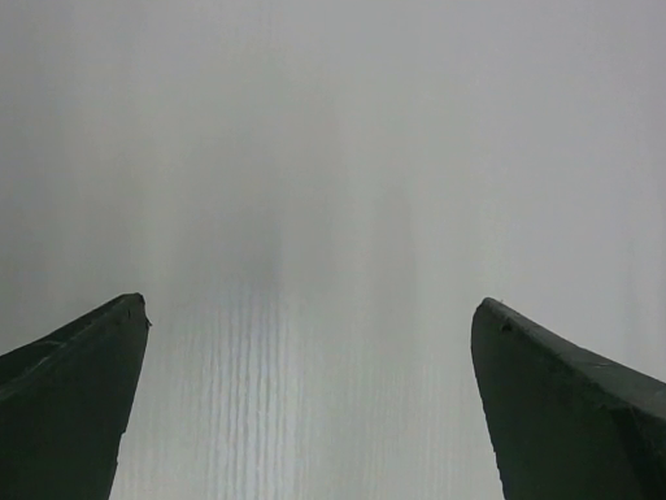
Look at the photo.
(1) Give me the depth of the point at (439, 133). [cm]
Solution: Roughly 32.8 cm from the viewpoint.
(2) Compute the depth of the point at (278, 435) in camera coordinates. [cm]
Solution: Estimated at 25.6 cm.
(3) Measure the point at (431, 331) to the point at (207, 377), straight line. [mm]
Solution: It comes to 127 mm.
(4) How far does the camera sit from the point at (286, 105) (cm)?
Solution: Its depth is about 27.7 cm.
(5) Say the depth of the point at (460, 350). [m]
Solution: Estimated at 0.318 m.
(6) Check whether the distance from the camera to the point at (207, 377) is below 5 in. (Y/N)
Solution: N.
